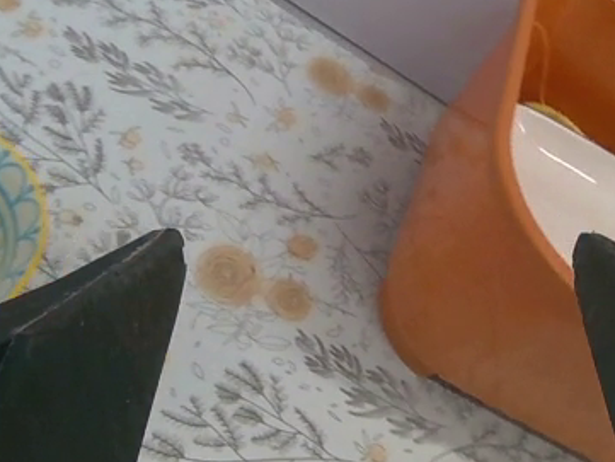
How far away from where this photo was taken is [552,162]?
0.46 metres

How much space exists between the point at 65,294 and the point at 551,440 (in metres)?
0.42

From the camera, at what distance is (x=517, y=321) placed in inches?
12.93

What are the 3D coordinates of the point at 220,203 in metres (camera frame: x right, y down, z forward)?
(-0.054, -0.018, 0.435)

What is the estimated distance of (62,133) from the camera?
1.361ft

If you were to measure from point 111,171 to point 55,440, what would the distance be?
332 millimetres

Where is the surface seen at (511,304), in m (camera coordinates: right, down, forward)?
(0.100, 0.036, 0.323)

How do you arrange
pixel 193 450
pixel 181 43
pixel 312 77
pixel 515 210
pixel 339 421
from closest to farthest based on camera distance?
pixel 515 210 → pixel 193 450 → pixel 339 421 → pixel 181 43 → pixel 312 77

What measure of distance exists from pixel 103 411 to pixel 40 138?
327 mm

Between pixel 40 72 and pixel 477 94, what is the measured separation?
0.27 meters

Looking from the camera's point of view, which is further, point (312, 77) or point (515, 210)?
point (312, 77)

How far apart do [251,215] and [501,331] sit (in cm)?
17.9

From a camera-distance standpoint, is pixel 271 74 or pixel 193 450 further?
pixel 271 74

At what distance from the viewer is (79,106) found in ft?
1.40

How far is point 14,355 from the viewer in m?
0.09

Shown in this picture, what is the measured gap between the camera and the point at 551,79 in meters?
0.50

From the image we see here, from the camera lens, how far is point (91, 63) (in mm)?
446

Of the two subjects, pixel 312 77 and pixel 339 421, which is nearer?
pixel 339 421

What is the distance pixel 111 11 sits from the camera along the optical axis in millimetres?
474

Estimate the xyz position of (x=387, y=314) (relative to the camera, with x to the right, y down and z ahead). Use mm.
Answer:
(52, 52, 429)

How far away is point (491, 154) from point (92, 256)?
225mm

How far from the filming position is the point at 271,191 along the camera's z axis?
0.46 m

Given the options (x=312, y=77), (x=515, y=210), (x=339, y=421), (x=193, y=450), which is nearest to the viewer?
(x=515, y=210)
